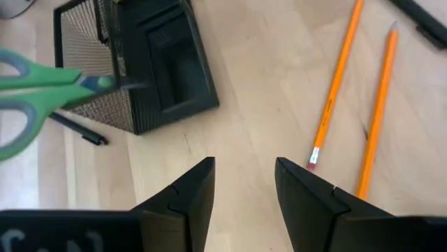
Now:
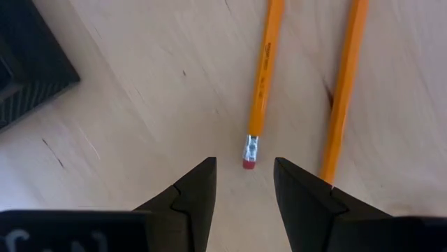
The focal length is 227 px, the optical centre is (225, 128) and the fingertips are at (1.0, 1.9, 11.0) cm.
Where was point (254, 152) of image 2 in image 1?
[315, 158]
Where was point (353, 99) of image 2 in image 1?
[381, 137]
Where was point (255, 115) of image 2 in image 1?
[319, 136]
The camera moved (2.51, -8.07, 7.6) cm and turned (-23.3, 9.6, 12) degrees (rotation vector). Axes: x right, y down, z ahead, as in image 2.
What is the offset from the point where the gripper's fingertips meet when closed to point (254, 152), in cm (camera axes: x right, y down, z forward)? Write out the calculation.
In image 1: (315, 158)
Lens distortion: small
Without the rotation = (315, 158) rotated by (23.3, -9.6, -12) degrees = (271, 50)
Parallax in y = 50 - 152 = -102 px
Pixels from centre = 50 - 128 = -78 px
Depth = (focal length × move down - pixels from centre × move ahead) / parallax = (227 × (-8.07) - (-78) × 7.6) / (-102) = (-1831.89 - (-592.8)) / (-102) = -1239.09 / (-102) = 12.1 cm
Right of the camera = (x - centre x) × depth / focal length = (254 - 225) × 12.1 / 227 = 1.5 cm
Down from the camera = (y - centre y) × depth / focal length = (152 - 128) × 12.1 / 227 = 1.3 cm
Offset = (right, down, depth) - fingertips = (1.5, 1.3, 12.1) - (1.0, 1.9, 11.0) = (0.5, -0.6, 1.1) cm
Between the fingers? maybe
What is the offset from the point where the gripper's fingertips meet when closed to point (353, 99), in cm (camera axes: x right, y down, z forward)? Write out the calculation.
In image 1: (381, 137)
Lens distortion: small
Without the rotation = (381, 137) rotated by (23.3, -9.6, -12) degrees = (331, 15)
Parallax in y = 15 - 99 = -84 px
Pixels from centre = 15 - 128 = -113 px
Depth = (focal length × move down - pixels from centre × move ahead) / parallax = (227 × (-8.07) - (-113) × 7.6) / (-84) = (-1831.89 - (-858.8)) / (-84) = -973.09 / (-84) = 11.6 cm
Right of the camera = (x - centre x) × depth / focal length = (353 - 225) × 11.6 / 227 = 6.5 cm
Down from the camera = (y - centre y) × depth / focal length = (99 - 128) × 11.6 / 227 = -1.5 cm
Offset = (right, down, depth) - fingertips = (6.5, -1.5, 11.6) - (1.0, 1.9, 11.0) = (5.5, -3.4, 0.6) cm
Between the fingers? no
